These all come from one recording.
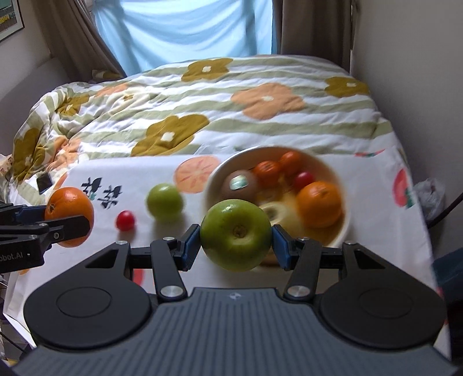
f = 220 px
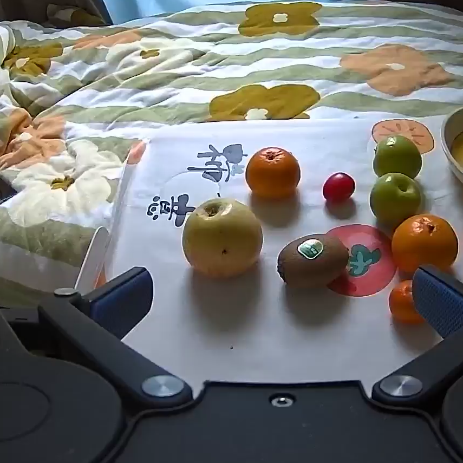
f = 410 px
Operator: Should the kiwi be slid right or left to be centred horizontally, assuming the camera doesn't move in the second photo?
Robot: Left
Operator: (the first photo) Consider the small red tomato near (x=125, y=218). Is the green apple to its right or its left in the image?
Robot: Right
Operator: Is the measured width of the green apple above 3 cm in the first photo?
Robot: Yes
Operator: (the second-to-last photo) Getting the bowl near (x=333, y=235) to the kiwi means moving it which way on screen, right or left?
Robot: Left
